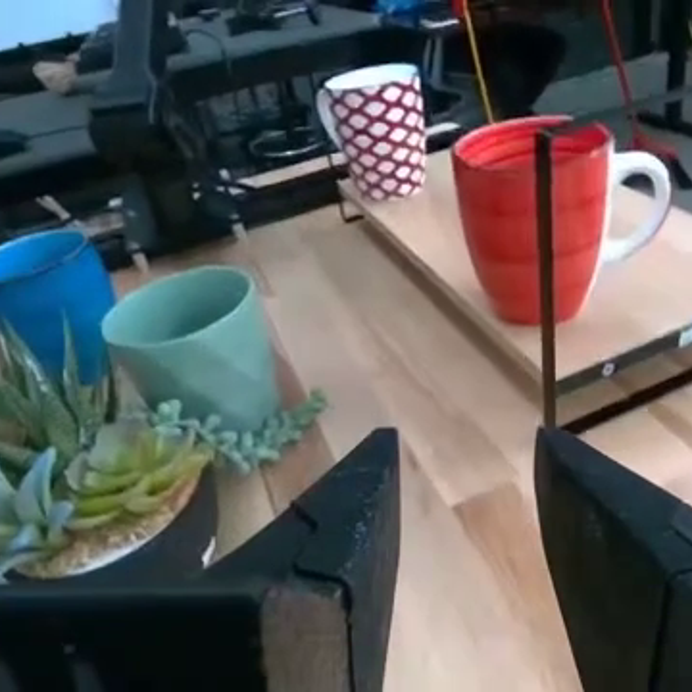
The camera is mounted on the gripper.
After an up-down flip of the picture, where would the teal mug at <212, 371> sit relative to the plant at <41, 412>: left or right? right
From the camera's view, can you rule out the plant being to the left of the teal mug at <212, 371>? no
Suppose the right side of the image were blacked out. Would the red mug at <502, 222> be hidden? yes
